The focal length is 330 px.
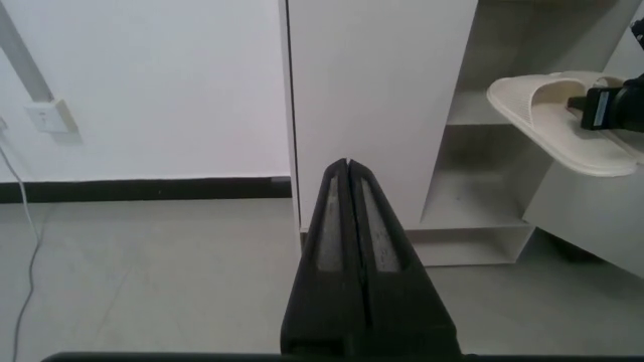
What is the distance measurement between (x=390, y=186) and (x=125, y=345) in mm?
489

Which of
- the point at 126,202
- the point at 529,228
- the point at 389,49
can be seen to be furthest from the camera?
the point at 126,202

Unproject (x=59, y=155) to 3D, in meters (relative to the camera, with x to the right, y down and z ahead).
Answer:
(-0.529, -0.063, 0.667)

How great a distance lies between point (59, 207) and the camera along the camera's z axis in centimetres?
72.1

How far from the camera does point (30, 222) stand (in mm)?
690

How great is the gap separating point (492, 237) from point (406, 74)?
0.448 meters

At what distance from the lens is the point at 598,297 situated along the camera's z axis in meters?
0.599

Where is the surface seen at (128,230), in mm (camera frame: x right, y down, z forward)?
(-395, 93, 679)

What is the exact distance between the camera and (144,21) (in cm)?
53.2

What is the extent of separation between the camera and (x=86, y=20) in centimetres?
52.8

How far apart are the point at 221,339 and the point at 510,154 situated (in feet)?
1.971

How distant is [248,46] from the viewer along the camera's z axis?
56.0 cm

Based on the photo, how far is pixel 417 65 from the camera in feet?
1.229

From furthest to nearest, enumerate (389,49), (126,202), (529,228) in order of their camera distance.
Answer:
1. (126,202)
2. (529,228)
3. (389,49)

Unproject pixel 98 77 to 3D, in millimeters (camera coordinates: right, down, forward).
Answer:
(-392, -193, 580)

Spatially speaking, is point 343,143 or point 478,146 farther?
point 478,146

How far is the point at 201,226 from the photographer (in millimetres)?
687

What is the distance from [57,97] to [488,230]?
2.857 ft

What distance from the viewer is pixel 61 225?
68.7 cm

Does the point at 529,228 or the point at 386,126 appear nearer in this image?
the point at 386,126

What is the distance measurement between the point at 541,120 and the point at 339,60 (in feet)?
0.704

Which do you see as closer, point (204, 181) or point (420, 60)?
point (420, 60)

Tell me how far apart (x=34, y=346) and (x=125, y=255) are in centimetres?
18.4
